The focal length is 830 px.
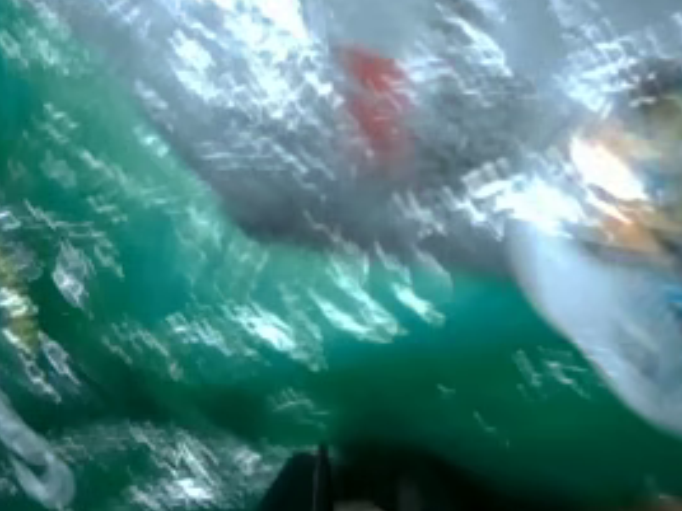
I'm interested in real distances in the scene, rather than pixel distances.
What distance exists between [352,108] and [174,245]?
0.03m

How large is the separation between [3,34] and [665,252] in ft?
0.30

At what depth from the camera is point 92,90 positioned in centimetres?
10.9

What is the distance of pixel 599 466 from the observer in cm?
8.2

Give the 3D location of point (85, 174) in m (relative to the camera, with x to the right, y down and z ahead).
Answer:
(-0.035, -0.011, 0.112)

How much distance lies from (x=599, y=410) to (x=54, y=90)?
81 mm

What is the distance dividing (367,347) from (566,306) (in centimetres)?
2.3

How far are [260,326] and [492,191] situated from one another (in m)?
0.03

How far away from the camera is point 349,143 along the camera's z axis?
0.09 meters

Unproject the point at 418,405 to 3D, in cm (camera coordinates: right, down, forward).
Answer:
(0.9, 1.6, 9.2)

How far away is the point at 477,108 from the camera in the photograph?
81 mm

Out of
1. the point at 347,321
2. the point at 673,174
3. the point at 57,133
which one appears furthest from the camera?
the point at 57,133

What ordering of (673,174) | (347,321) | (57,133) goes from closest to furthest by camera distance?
1. (673,174)
2. (347,321)
3. (57,133)

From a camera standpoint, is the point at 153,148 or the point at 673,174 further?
the point at 153,148

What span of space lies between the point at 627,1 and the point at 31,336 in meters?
0.09

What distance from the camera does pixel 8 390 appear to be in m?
0.13

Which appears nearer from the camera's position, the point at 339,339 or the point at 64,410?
the point at 339,339

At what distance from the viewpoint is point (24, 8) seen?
11.3 centimetres

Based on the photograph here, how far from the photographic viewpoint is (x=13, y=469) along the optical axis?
0.13 m

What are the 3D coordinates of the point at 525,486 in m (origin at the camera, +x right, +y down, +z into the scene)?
(0.019, 0.024, 0.087)

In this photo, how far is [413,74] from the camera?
3.31 inches

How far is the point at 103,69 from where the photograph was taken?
0.11 m

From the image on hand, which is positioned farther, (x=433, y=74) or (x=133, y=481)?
(x=133, y=481)
